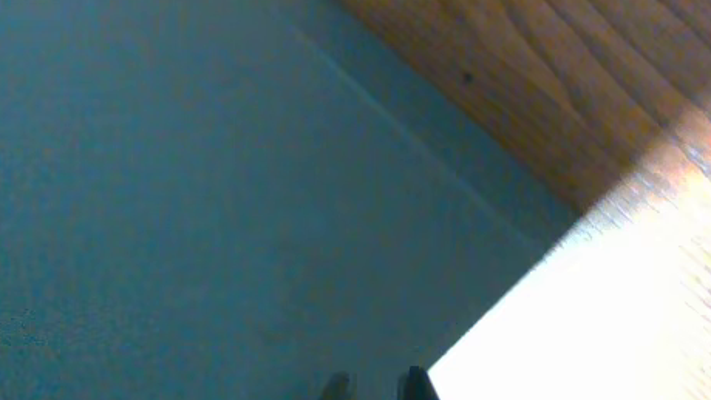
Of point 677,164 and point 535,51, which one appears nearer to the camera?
point 677,164

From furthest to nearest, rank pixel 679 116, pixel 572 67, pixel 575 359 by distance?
pixel 575 359 → pixel 572 67 → pixel 679 116

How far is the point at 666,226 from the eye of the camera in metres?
0.224

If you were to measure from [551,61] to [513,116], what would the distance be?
0.030 meters

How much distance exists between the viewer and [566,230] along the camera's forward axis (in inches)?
9.75

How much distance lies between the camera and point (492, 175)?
0.232 m

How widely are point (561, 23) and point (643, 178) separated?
8.0 centimetres

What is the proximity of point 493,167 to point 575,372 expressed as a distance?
11.8 cm

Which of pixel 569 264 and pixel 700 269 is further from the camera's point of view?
pixel 569 264

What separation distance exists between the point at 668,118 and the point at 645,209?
41 mm

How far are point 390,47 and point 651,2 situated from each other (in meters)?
0.127

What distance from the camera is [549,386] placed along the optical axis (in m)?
0.265

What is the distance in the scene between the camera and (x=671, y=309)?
227 mm

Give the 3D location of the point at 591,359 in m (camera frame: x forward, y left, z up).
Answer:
(0.251, -0.120, -0.081)

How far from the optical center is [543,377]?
0.875 ft

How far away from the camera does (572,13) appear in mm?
232

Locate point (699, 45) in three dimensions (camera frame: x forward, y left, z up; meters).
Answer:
(0.207, -0.141, 0.063)

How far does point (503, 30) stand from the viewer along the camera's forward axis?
250 millimetres

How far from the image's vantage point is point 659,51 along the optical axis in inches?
8.48

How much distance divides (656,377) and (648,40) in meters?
0.155

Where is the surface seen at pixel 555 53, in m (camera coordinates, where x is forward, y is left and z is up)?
(0.238, -0.094, 0.069)

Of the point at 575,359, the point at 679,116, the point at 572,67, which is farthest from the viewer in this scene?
the point at 575,359

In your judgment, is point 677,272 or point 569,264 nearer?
point 677,272
